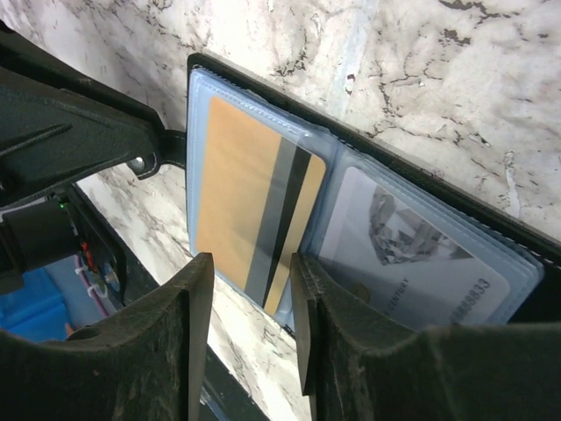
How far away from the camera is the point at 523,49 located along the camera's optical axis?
8.2 cm

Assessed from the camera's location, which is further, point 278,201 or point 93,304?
point 93,304

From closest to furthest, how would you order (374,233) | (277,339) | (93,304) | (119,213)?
(374,233) → (277,339) → (119,213) → (93,304)

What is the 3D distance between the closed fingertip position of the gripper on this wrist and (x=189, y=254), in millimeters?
101

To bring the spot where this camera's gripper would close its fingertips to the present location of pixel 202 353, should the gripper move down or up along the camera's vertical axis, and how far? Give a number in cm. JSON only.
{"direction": "down", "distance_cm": 2.3}

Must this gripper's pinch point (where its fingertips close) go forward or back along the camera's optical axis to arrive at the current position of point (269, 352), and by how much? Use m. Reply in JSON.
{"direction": "forward", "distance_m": 0.057}

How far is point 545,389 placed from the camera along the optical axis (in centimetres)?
3.1

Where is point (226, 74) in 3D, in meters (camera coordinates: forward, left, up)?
(0.152, 0.022, 0.055)

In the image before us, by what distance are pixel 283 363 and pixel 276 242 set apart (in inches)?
3.26

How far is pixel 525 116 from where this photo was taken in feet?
0.281

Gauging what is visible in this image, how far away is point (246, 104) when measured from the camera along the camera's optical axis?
0.136 m

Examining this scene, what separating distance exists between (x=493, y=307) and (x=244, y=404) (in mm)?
205

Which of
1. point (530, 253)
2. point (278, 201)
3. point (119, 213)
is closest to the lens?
point (530, 253)

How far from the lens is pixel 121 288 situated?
0.357 metres

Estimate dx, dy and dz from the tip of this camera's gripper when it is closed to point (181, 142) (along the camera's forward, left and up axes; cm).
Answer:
(3.2, 3.7, 5.2)

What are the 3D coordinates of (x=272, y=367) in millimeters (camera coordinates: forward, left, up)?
(209, 5, -87)

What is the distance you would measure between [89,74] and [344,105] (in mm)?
215

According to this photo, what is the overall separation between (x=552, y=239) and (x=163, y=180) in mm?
195

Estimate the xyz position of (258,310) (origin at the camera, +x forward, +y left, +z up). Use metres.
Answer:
(0.199, 0.012, -0.053)

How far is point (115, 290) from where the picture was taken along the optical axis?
36.8cm

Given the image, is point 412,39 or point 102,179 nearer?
point 412,39

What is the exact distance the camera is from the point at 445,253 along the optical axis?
0.335 ft

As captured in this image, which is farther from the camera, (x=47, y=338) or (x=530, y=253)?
(x=47, y=338)

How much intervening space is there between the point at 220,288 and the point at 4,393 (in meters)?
0.193

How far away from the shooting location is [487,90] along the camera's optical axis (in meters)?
0.089

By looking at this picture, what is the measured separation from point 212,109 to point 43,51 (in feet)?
0.286

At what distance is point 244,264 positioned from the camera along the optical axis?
6.76 inches
